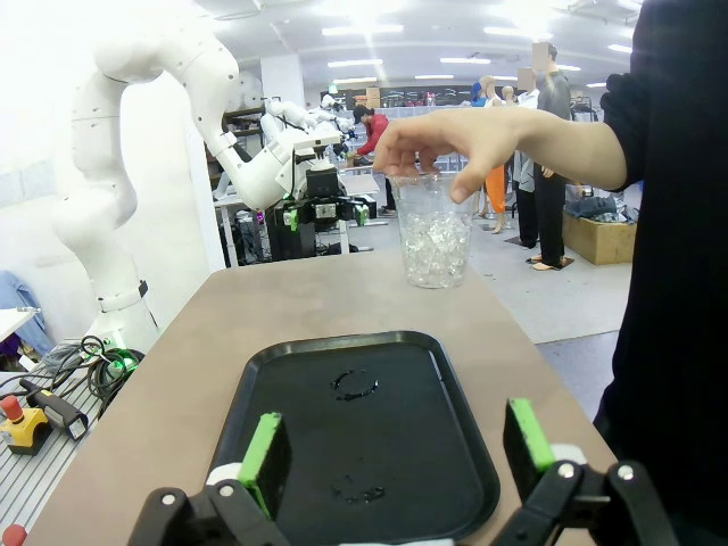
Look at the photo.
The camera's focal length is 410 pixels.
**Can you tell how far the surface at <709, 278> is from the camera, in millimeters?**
265 mm.

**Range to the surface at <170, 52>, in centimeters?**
63.0 cm.

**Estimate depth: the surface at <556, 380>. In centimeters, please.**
42.2 cm.

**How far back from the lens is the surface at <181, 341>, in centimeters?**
64.0 cm.

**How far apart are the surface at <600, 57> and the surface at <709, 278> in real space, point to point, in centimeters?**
678.3 cm.

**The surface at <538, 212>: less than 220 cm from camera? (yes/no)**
No.

